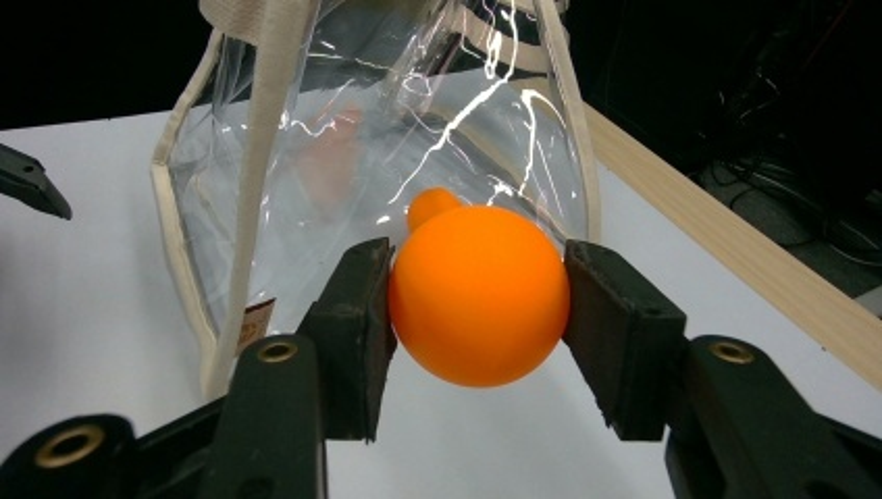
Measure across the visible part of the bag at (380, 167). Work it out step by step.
Actual span ≈ 28.5 cm
Edges: (158, 208), (587, 129)
Span in the image = √((587 − 158)² + (208 − 129)²) = 436 px
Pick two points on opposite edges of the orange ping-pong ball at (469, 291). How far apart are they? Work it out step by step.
Actual span ≈ 3.5 cm
Edges: (392, 271), (566, 318)
Span in the image = √((566 − 392)² + (318 − 271)²) = 180 px
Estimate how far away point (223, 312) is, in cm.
25.3
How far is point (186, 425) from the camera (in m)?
0.06
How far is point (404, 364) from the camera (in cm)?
24.6
